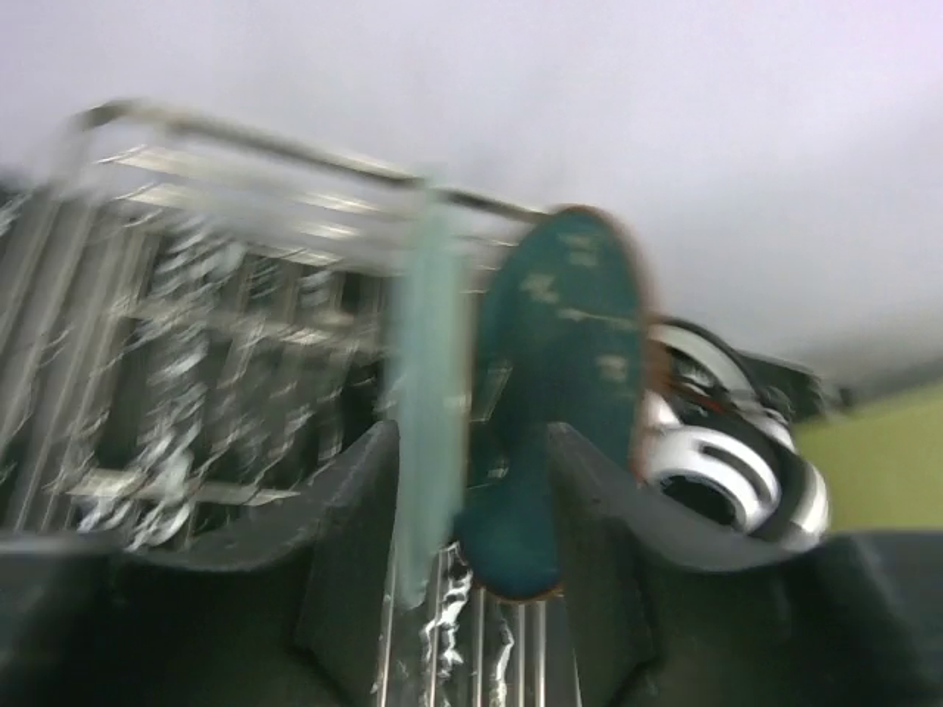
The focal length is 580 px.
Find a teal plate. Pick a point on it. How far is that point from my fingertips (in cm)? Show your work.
Where the fingertips would meet: at (470, 435), depth ≈ 14.9 cm
Teal plate: at (584, 371), depth ≈ 27.6 cm
Ahead = object depth - fingertip depth = 27.6 - 14.9 = 12.7 cm
Right of the fingertips ≈ 5.3 cm
Down from the fingertips ≈ -1.4 cm
Total distance = √(ahead² + right² + down²) = √(12.7² + 5.3² + (-1.4)²) = 13.8 cm
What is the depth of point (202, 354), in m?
0.382
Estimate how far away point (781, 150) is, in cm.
31.9
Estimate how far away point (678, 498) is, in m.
0.423
